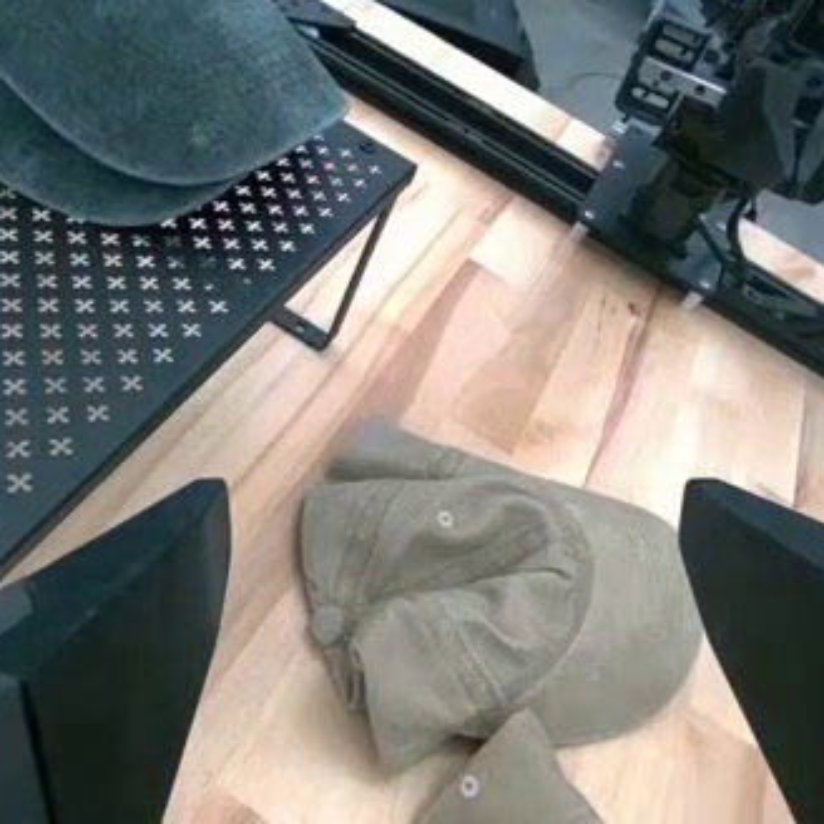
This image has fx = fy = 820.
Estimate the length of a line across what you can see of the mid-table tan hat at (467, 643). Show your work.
Real size ≈ 18.4 cm
Edge pixels: (301, 588), (661, 708)
Size in the image = √((661 − 301)² + (708 − 588)²) = 379 px
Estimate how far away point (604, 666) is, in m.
0.373
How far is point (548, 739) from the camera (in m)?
0.365
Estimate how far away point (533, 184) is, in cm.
67.7
